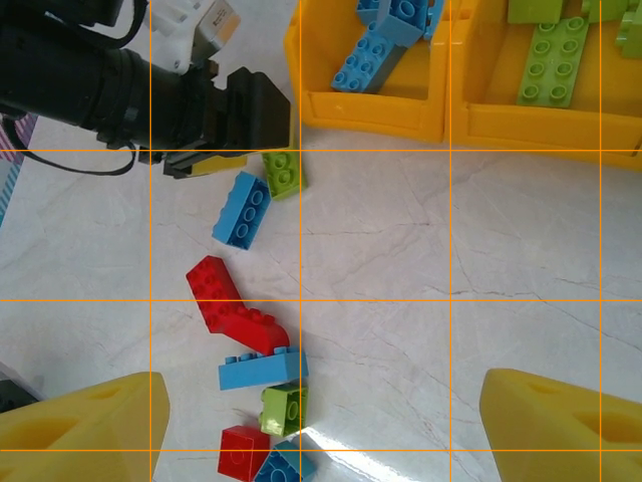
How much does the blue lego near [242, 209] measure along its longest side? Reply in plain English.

From one end to the other, the blue lego near [242, 209] is roughly 6.3 cm.

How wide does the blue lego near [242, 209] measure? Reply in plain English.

The real width of the blue lego near [242, 209] is roughly 3.6 cm.

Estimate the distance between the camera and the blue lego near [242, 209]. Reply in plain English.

Looking through the camera, the blue lego near [242, 209] is about 33.5 cm away.

